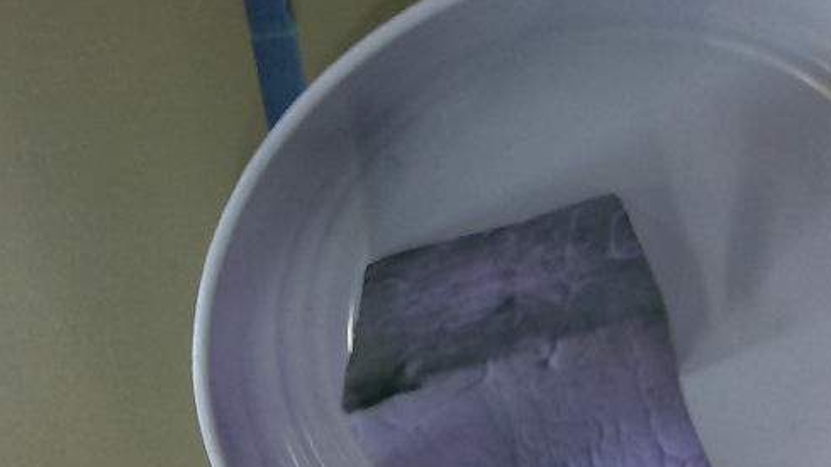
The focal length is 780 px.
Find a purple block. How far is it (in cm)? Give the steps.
Position in the image: (538, 427)
Opposite edges: (375, 465), (676, 366)
Size in the image = √((676 - 375)² + (465 - 366)²) = 317 px
True size ≈ 5.6 cm
Depth = focal length · true size / size in the image = 780 · 5.6 / 317 = 13.8 cm
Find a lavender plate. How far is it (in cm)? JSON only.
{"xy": [792, 172], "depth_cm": 18.6}
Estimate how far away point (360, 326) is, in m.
0.160
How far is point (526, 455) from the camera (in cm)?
14.1
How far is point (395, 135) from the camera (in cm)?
17.0
